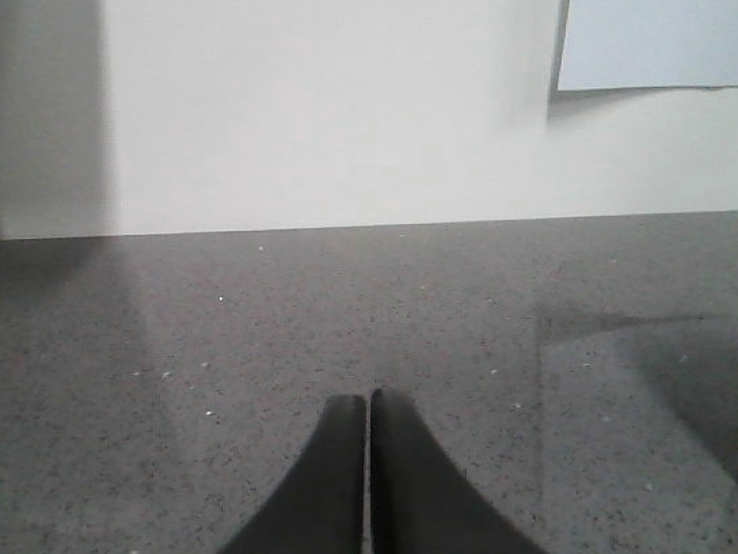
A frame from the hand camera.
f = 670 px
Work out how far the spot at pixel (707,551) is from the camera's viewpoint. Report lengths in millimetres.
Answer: 251 millimetres
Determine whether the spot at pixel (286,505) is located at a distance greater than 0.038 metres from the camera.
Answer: Yes
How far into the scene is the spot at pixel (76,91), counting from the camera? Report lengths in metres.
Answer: 0.581 metres
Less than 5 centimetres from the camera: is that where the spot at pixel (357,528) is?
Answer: No
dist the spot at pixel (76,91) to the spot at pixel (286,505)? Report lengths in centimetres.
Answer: 58.7 centimetres
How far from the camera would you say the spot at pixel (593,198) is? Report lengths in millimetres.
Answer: 626 millimetres
